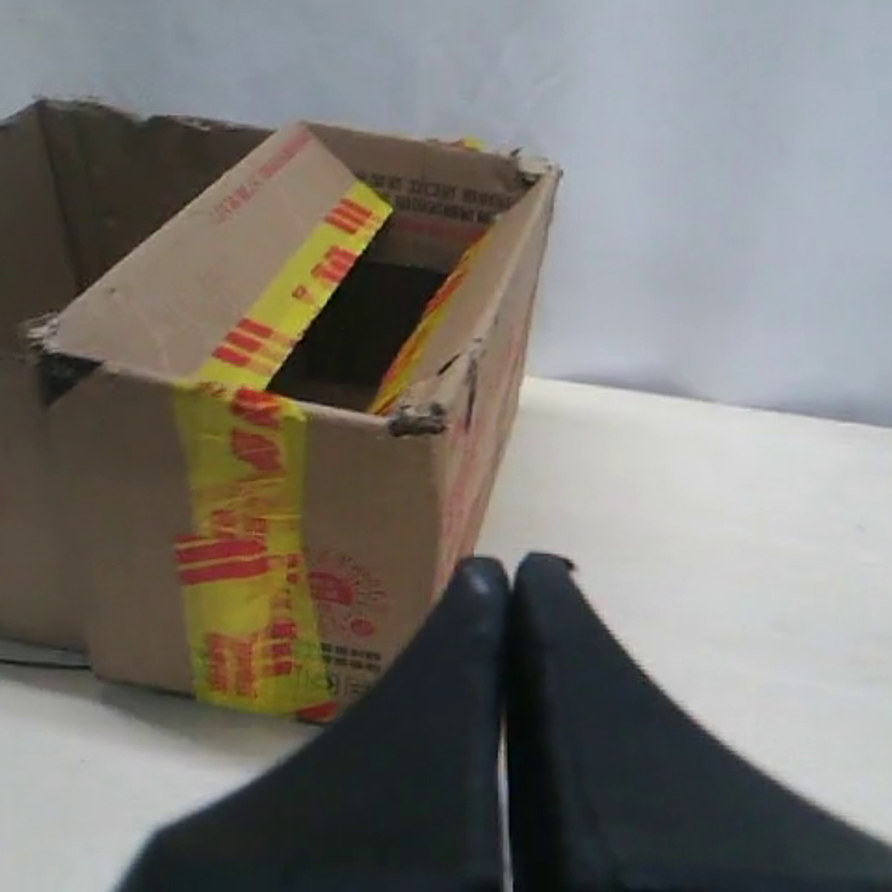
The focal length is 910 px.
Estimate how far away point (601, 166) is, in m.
0.659
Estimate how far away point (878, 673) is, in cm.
52.0
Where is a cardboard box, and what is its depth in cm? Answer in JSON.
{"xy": [275, 565], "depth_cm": 41.2}
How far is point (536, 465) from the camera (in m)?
0.660
